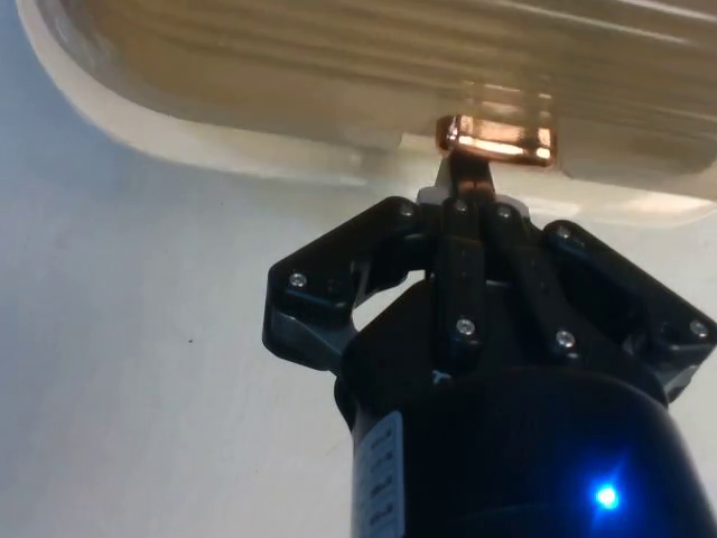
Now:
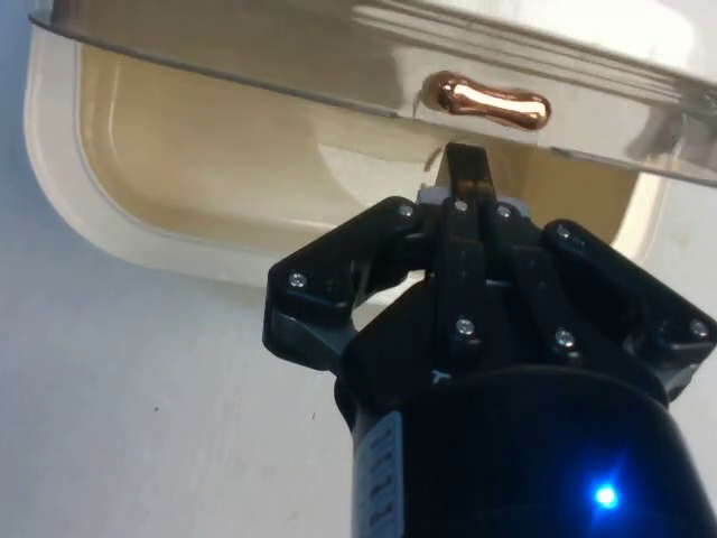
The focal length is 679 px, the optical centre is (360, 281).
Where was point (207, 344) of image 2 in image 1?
[240, 272]
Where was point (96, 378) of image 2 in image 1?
[125, 307]
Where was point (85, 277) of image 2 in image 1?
[107, 200]
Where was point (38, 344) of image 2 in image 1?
[62, 272]
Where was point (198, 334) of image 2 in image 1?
[230, 261]
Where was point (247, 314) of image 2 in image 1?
[281, 239]
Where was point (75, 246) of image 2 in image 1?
[94, 165]
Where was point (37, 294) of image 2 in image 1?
[57, 218]
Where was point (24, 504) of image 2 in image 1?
[57, 436]
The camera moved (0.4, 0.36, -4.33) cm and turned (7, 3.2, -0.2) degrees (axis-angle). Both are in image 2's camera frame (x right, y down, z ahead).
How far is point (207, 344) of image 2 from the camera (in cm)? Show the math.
Same point in image 1: (240, 272)
Lens distortion: small
Without the rotation = (240, 272) rotated by (-7, -3.2, 0.2) degrees = (199, 355)
Shift in y = 355 - 344 = 11 px
Pixels from centre = 355 - 281 = 74 px
Depth = (focal length * move down - pixels from centre * move ahead) / shift = (679 * 0.36 - 74 * (-4.33)) / 11 = (244.44 - (-320.42)) / 11 = 564.86 / 11 = 51.4 cm
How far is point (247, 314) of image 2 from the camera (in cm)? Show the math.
Same point in image 1: (281, 239)
Lens distortion: small
Without the rotation = (281, 239) rotated by (-7, -3.2, 0.2) degrees = (242, 322)
Shift in y = 322 - 314 = 8 px, too small to triangulate
Depth by eye: about 51.0 cm
